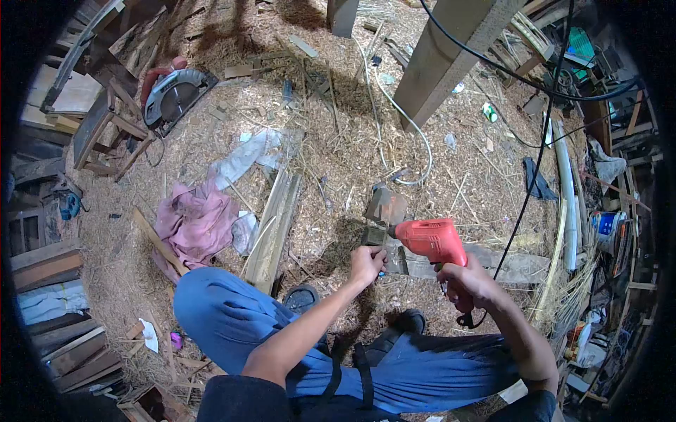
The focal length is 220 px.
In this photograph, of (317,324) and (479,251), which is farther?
(479,251)

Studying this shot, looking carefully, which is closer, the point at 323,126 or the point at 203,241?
the point at 203,241

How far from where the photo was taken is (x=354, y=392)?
1.121 feet

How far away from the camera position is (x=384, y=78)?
2.115 feet

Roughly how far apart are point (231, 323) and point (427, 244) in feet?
1.11

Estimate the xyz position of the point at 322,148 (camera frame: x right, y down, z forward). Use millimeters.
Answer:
(-45, -186, 589)

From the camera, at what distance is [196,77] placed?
1.627 feet

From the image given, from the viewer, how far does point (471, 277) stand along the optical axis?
0.28m

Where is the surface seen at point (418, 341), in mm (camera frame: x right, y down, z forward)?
(213, 343, 478)

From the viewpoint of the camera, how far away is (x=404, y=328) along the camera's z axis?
58.1cm

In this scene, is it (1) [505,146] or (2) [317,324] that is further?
(1) [505,146]

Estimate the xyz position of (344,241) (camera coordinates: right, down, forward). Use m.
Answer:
(0.014, 0.075, 0.595)

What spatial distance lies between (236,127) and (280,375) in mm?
671

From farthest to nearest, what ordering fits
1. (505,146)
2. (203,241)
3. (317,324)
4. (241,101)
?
1. (505,146)
2. (241,101)
3. (203,241)
4. (317,324)

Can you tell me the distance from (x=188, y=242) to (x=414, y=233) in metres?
0.58

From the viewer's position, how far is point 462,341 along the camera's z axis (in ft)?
1.30

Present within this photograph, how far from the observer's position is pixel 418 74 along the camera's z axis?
40.4 cm

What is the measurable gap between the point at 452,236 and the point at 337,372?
1.205 feet

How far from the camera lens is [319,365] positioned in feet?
1.19

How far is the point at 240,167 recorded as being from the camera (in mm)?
568

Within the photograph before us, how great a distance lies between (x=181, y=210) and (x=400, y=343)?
735 mm

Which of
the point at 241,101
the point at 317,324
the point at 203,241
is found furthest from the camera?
the point at 241,101

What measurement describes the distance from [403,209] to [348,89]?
0.42 m
